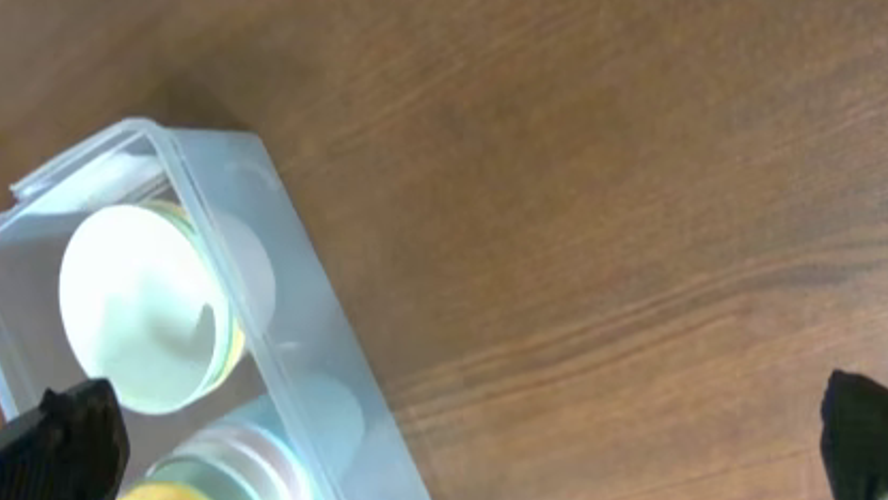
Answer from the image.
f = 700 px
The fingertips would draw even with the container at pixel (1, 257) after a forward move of 28.5 cm.
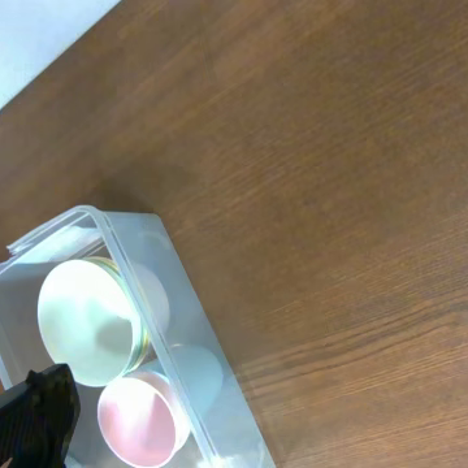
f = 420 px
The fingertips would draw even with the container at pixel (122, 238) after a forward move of 25.0 cm.
